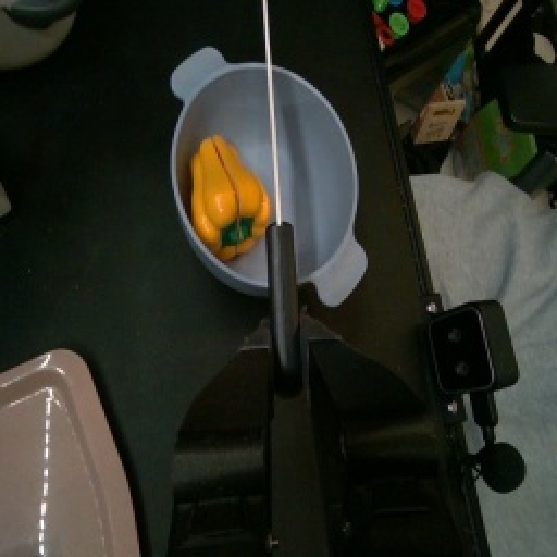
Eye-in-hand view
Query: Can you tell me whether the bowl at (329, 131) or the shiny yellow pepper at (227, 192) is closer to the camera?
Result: The shiny yellow pepper.
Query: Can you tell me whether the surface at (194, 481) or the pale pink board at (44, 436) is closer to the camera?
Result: The surface at (194, 481).
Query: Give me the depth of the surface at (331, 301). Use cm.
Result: Around 20.3cm.
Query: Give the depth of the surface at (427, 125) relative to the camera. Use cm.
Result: Around 101.2cm.
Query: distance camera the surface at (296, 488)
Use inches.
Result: Around 8.6in.
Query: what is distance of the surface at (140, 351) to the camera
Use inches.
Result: Around 8.5in.
